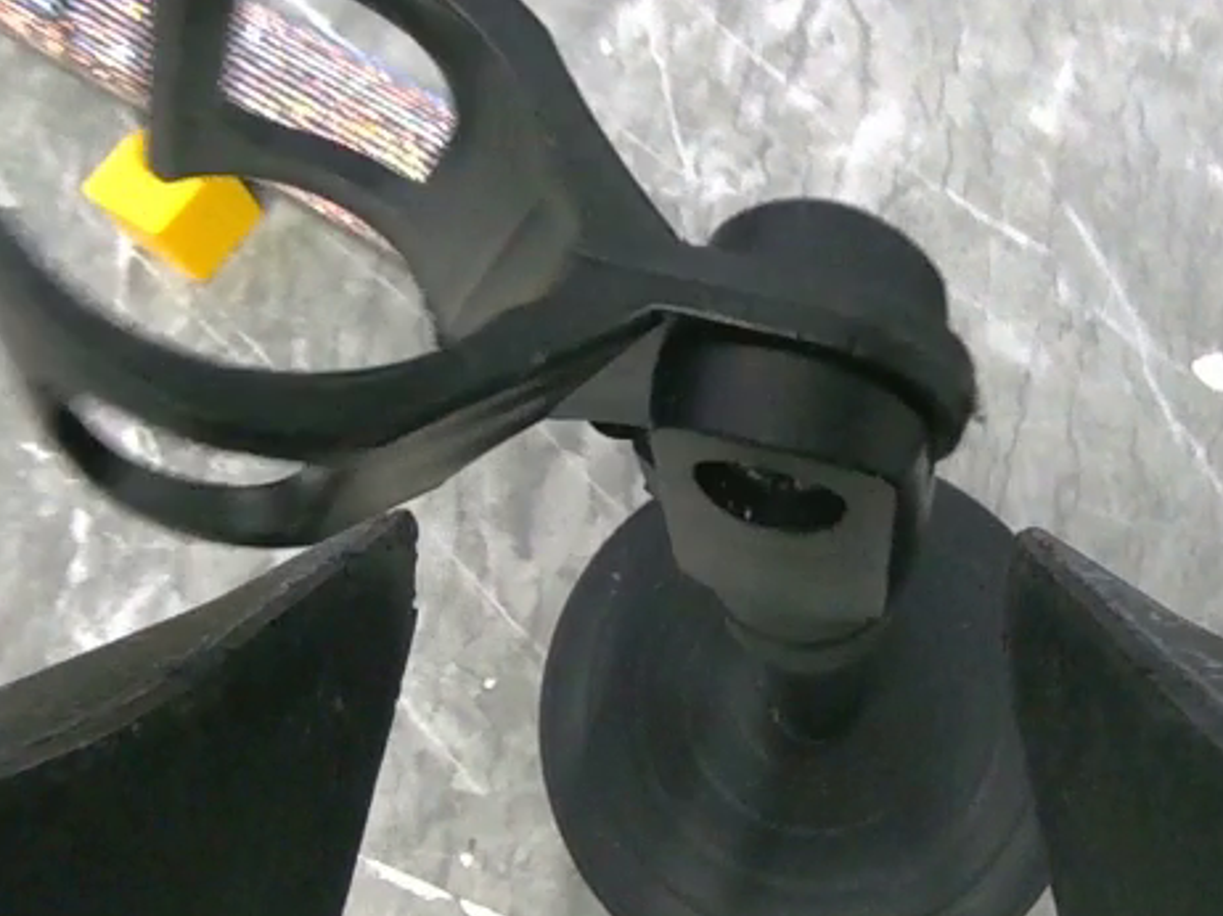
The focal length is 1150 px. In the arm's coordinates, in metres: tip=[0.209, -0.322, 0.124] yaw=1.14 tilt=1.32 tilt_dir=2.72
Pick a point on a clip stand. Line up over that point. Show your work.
Clip stand: at (776, 721)
Spot straight below the gripper: (707, 546)
Error right in the picture ≈ 0.007 m
Error up in the picture ≈ -0.007 m
Picture right, in the arm's axes = (cos(yaw), sin(yaw)) = (cos(1.14), sin(1.14)) = (0.418, 0.909)
Picture up, in the arm's axes = (-sin(yaw), cos(yaw)) = (-0.909, 0.418)
Move = error right · picture right + error up · picture up = 0.007 · (0.418, 0.909) + (-0.007) · (-0.909, 0.418) = (0.009, 0.003) m
Goal = tip + move = (0.209, -0.322) + (0.009, 0.003) = (0.218, -0.319) m
Distance to move = √(0.009² + 0.003²) = 0.009 m
Lined up already (within 0.02 m)? 0.009 < 0.02, so yes
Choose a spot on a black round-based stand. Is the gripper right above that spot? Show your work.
Black round-based stand: at (816, 867)
Spot straight below the gripper: (707, 546)
Error right in the picture ≈ 0.015 m
Error up in the picture ≈ -0.034 m
Picture right, in the arm's axes = (cos(yaw), sin(yaw)) = (cos(1.14), sin(1.14)) = (0.418, 0.909)
Picture up, in the arm's axes = (-sin(yaw), cos(yaw)) = (-0.909, 0.418)
Move = error right · picture right + error up · picture up = 0.015 · (0.418, 0.909) + (-0.034) · (-0.909, 0.418) = (0.037, -0.001) m
Goal = tip + move = (0.209, -0.322) + (0.037, -0.001) = (0.246, -0.323) m
Distance to move = √(0.037² + (-0.001)²) = 0.037 m
Lined up (within 0.02 m)? 0.037 ≥ 0.02, so no
